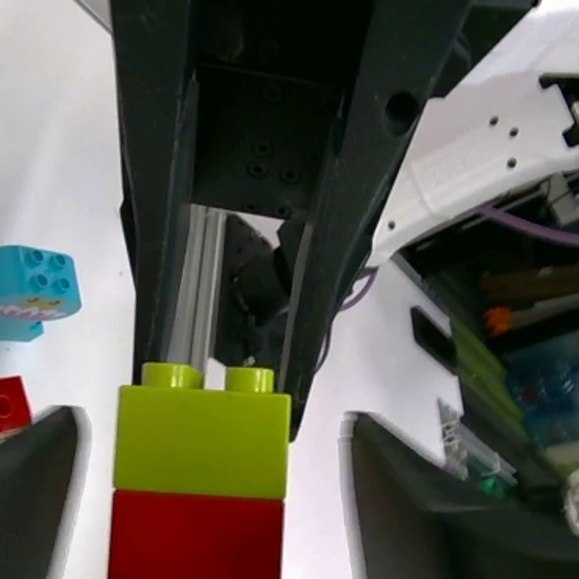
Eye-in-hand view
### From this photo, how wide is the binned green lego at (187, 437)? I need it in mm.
19 millimeters

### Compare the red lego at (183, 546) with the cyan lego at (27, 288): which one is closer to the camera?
the red lego

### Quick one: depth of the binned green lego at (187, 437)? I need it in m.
0.113 meters

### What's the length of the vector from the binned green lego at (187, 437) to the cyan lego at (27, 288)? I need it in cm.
27.5 centimeters

